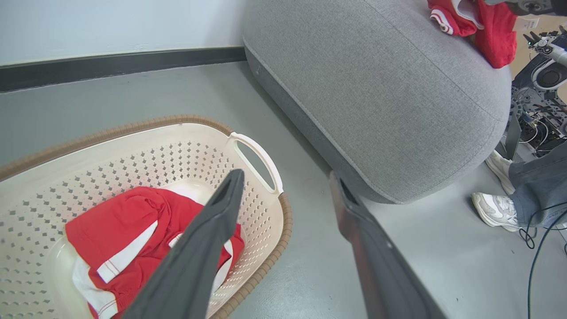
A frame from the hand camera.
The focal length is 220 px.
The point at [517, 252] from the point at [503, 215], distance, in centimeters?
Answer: Taking depth into account, the point at [517, 252] and the point at [503, 215] are 17.2 cm apart.
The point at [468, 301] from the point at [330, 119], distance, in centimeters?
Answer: Taking depth into account, the point at [468, 301] and the point at [330, 119] are 58.4 cm apart.
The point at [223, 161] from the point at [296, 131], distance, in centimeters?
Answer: Taking depth into account, the point at [223, 161] and the point at [296, 131] are 28.1 cm apart.
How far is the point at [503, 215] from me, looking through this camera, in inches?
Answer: From the viewpoint of this photo, the point at [503, 215] is 27.0 in away.
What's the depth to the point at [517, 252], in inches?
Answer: From where the picture was taken, the point at [517, 252] is about 28.0 in away.
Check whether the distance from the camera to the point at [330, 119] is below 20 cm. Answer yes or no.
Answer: no
